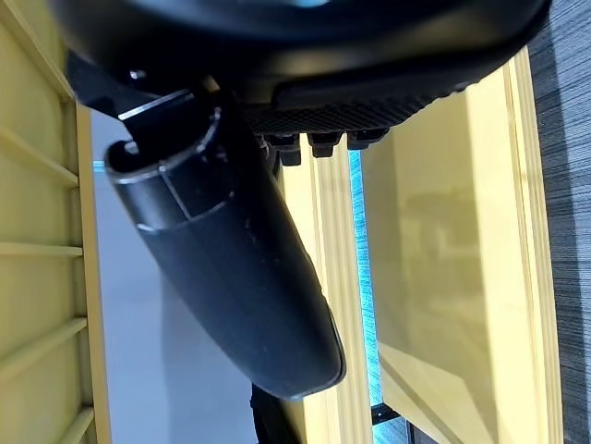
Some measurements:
Please tell me the depth of point 143,14 as seen from the camera. I need it in m.
=> About 0.043 m.
Tell me if point 447,349 is farther away than point 290,117. (yes/no)
=> Yes.
From where this photo was taken, how far away is point 190,102? I need it in m.
=> About 0.051 m.
What's the depth to point 552,82? I need it in m.
=> About 0.552 m.
How far does the camera sit from point 528,30? I need it in m.
=> About 0.049 m.
